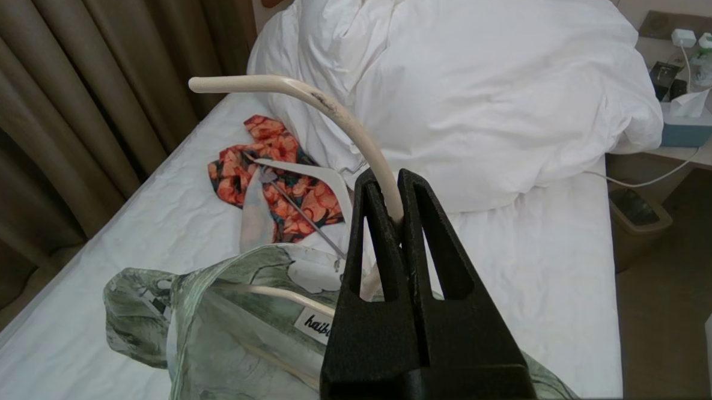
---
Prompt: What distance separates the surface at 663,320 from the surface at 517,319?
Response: About 981mm.

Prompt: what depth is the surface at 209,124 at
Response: About 1199mm.

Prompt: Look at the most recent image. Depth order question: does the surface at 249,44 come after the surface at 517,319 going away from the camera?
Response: Yes.

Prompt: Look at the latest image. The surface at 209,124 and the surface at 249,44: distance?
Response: About 954mm.

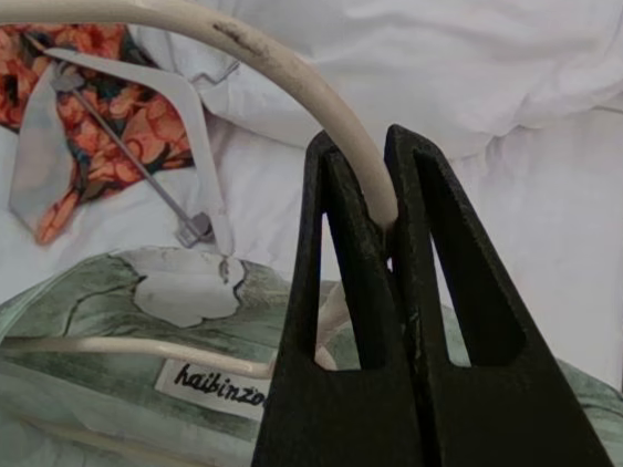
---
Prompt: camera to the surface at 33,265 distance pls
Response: About 922mm.

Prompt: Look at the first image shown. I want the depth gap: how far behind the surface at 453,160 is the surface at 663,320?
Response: About 497mm.

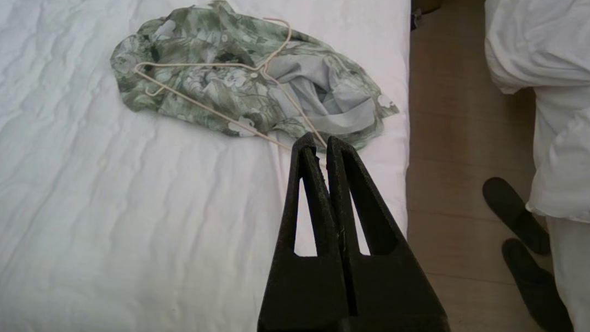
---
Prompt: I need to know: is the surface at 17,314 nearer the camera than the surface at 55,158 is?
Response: Yes.

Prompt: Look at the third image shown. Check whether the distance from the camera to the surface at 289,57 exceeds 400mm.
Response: Yes.

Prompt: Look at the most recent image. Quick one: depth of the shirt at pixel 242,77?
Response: About 615mm.

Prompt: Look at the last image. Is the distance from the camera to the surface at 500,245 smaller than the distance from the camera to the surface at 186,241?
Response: No.

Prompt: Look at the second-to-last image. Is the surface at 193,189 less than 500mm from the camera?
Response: No.

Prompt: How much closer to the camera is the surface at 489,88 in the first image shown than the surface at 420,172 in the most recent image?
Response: 431mm.

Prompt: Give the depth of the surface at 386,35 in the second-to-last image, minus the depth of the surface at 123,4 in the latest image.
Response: 158mm.

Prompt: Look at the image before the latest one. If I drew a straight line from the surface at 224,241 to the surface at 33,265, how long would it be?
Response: About 243mm.

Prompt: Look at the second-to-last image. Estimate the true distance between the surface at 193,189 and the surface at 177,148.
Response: About 68mm.

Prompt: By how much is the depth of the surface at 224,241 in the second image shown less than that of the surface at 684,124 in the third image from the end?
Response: 189mm.

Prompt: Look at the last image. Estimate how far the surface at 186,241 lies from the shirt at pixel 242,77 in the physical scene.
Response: About 288mm.

